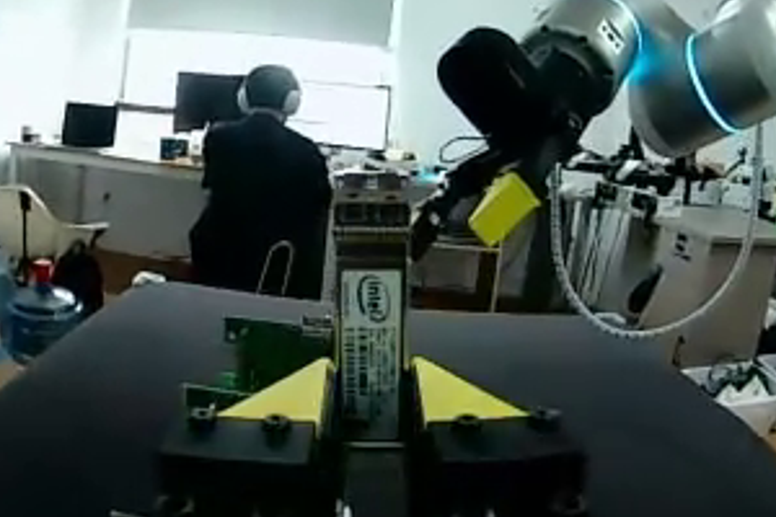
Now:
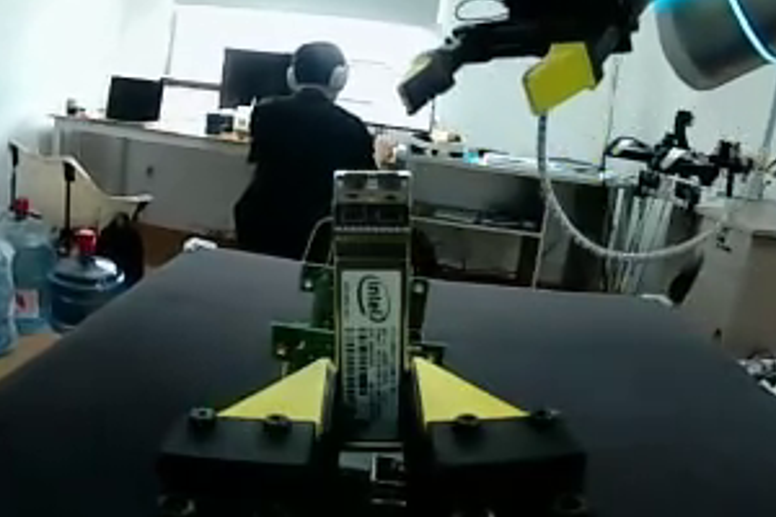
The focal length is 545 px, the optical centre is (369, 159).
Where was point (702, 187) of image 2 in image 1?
[659, 197]
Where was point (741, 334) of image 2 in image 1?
[704, 340]
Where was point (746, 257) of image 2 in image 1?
[706, 264]
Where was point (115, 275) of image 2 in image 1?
[72, 305]
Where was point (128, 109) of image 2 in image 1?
[83, 136]
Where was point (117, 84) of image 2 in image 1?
[72, 110]
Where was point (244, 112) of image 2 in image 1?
[198, 136]
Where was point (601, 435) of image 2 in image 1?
hidden
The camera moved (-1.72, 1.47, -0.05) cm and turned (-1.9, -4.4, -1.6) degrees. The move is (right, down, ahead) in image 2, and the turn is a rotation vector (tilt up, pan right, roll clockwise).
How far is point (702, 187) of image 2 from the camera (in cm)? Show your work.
In image 1: (659, 197)
Lens distortion: too large to triangulate
Depth by eye ≈ 196.4 cm
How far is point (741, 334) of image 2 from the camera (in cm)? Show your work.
In image 1: (704, 340)
Lens distortion: too large to triangulate
Depth by eye ≈ 162.1 cm
